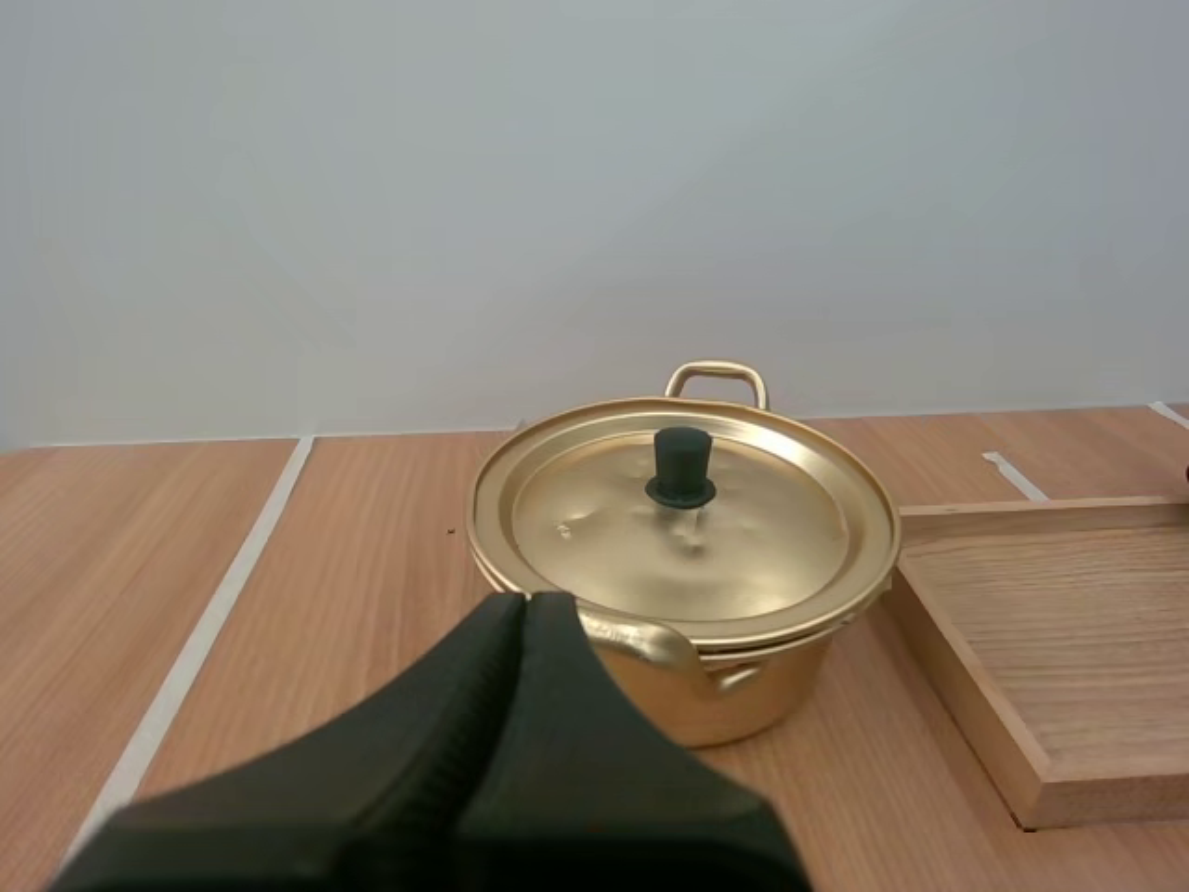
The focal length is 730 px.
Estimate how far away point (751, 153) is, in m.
0.42
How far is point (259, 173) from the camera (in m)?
0.40
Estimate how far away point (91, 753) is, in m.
0.27
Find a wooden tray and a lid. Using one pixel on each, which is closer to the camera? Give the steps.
Wooden tray: pixel (1043, 614), depth: about 32.3 cm
Lid: pixel (719, 521), depth: about 26.8 cm
Depths: 26.8 < 32.3
Closer to the camera: lid
